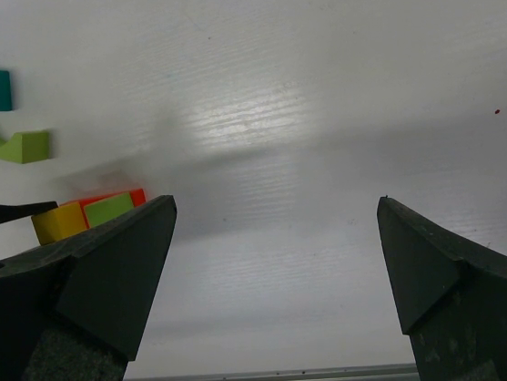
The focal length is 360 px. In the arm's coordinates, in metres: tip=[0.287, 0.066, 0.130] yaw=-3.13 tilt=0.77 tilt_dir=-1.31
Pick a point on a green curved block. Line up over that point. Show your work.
Green curved block: pixel (26, 148)
Going straight down, the gripper lands at: (319, 164)
Error right in the image: about -0.237 m
Error up in the image: about 0.009 m
Image right, in the arm's axes = (cos(yaw), sin(yaw)) = (cos(-3.13), sin(-3.13)) = (-1.000, -0.012)
Image up, in the arm's axes = (-sin(yaw), cos(yaw)) = (0.012, -1.000)
Move = error right * image right + error up * image up = -0.237 * (-1.000, -0.012) + 0.009 * (0.012, -1.000) = (0.237, -0.006) m
New position = tip + move = (0.287, 0.066) + (0.237, -0.006) = (0.524, 0.060) m
Length of the move = sqrt(0.237^2 + (-0.006)^2) = 0.237 m
Lined up to begin with (within 0.02 m)? 0.237 >= 0.02, so no
